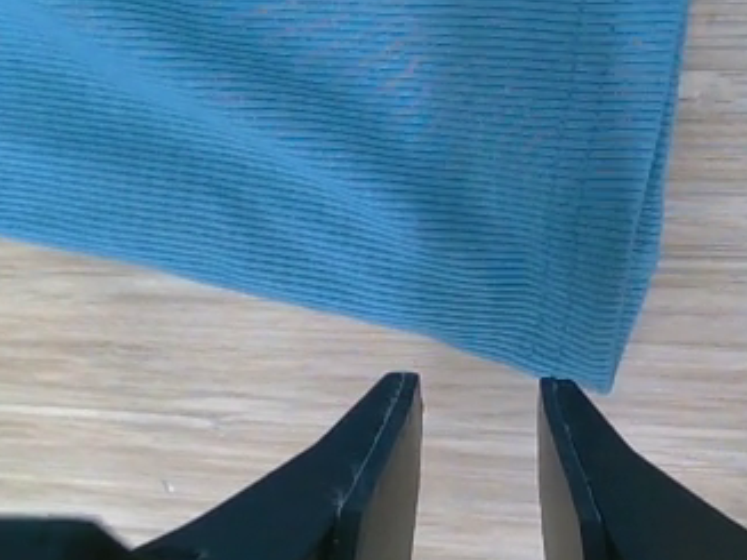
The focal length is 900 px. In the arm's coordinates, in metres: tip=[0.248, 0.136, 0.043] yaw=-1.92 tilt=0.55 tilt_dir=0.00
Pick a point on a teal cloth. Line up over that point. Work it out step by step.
Teal cloth: pixel (307, 24)
Going straight down, the gripper lands at: (505, 329)
Gap right in the image ≈ -0.038 m
Gap up in the image ≈ 0.057 m
Image right, in the arm's axes = (cos(yaw), sin(yaw)) = (cos(-1.92), sin(-1.92)) = (-0.342, -0.940)
Image up, in the arm's axes = (-sin(yaw), cos(yaw)) = (0.940, -0.342)
Move = gap right · image right + gap up · image up = -0.038 · (-0.342, -0.940) + 0.057 · (0.940, -0.342) = (0.067, 0.016) m
New position = tip + move = (0.248, 0.136) + (0.067, 0.016) = (0.315, 0.152) m
Distance to move = √(0.067² + 0.016²) = 0.069 m
Already lined up (within 0.02 m)? 0.069 ≥ 0.02, so no
